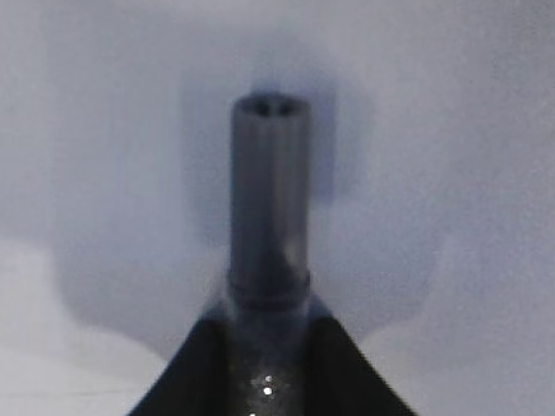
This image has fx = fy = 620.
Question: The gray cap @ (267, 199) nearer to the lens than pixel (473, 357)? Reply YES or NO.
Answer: YES.

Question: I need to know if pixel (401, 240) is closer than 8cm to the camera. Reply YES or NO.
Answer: NO.

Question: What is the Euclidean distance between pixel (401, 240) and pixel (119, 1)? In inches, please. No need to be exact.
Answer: Around 2in.

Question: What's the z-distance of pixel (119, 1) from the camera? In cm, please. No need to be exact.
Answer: Around 9cm.

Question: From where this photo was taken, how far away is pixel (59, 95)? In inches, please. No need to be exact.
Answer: Around 4in.

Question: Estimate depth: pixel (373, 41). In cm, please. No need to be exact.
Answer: Around 9cm.

